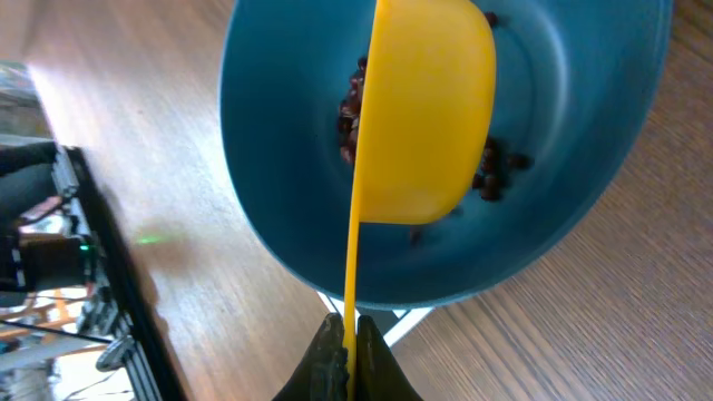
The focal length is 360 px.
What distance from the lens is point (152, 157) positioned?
16.88 inches

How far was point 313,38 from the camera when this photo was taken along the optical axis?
0.20 m

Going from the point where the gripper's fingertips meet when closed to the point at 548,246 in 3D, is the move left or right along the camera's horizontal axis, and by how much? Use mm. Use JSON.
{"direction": "right", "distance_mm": 51}

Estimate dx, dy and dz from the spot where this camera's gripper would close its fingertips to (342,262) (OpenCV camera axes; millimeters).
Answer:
(-5, -7, 67)

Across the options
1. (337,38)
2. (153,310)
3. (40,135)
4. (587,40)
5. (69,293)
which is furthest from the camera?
(40,135)

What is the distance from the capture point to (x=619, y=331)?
16.8 cm

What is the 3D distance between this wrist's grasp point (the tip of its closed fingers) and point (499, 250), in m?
0.07

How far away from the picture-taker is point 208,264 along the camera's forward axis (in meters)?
0.36

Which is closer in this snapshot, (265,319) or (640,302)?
(640,302)

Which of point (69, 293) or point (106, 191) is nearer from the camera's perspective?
point (69, 293)

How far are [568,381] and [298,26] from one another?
22.8 cm

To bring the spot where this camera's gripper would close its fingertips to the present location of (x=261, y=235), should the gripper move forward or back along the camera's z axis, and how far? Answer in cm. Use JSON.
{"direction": "forward", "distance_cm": 6.6}

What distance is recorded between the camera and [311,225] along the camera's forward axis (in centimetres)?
17.9

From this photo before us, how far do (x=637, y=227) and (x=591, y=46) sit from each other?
88mm

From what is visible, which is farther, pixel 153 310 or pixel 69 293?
pixel 69 293

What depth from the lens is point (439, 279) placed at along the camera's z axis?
13.6cm

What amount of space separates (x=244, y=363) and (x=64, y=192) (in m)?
0.41

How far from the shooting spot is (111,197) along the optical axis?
0.50 meters

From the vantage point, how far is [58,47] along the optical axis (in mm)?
621

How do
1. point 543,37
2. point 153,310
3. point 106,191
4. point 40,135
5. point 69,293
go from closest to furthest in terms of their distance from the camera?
point 543,37
point 153,310
point 69,293
point 106,191
point 40,135

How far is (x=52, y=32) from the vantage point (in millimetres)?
636

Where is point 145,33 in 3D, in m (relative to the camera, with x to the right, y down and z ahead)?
(-0.254, -0.203, 0.438)

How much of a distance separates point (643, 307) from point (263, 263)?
25.9 centimetres

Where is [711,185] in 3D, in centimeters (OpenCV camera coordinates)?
(15.0, -0.6, 15.0)

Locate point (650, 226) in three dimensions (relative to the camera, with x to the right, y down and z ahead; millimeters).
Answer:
(134, 12, 162)

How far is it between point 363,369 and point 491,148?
127 mm

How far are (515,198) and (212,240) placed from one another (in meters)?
0.29
